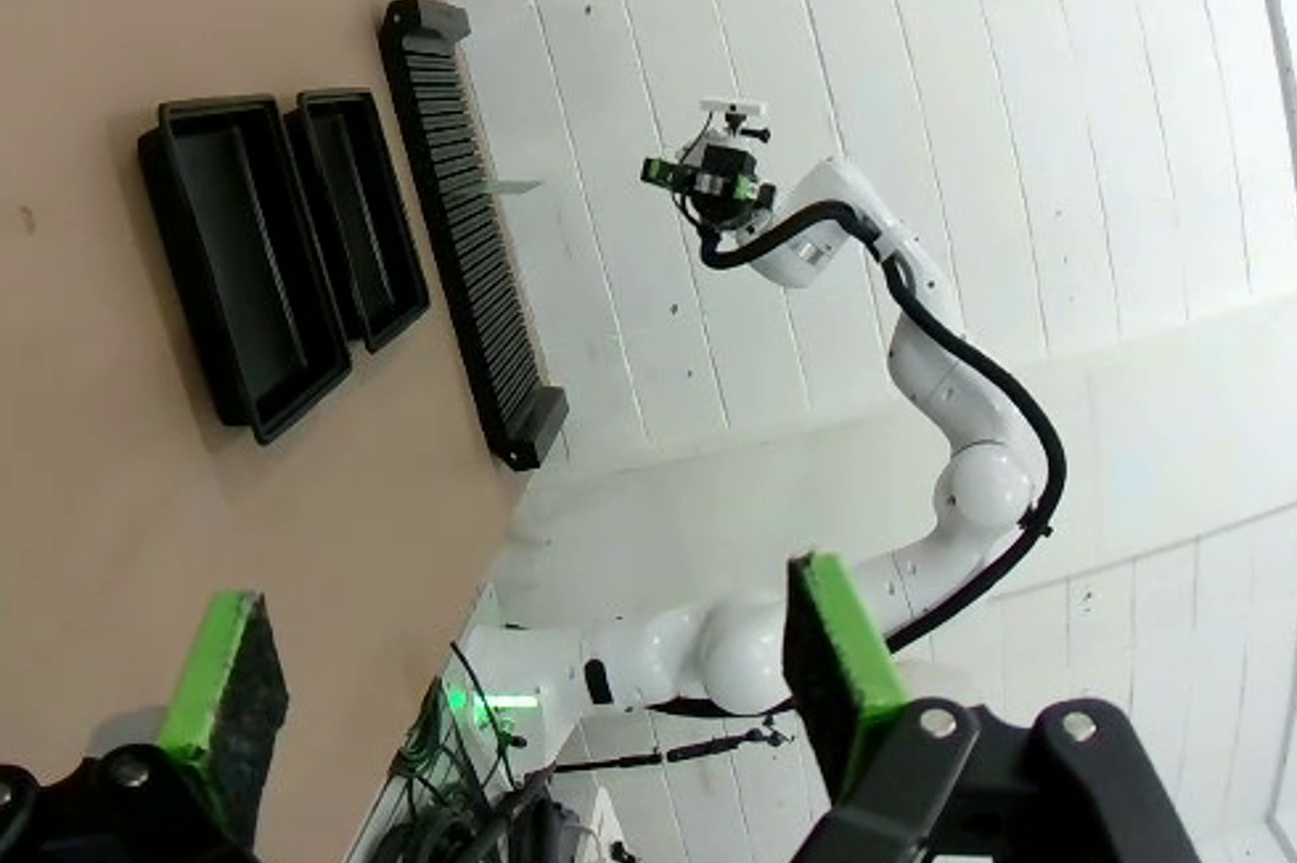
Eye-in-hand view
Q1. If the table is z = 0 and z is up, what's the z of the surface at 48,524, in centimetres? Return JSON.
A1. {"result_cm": 0.0}

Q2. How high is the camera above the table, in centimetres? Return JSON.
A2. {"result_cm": 30.0}

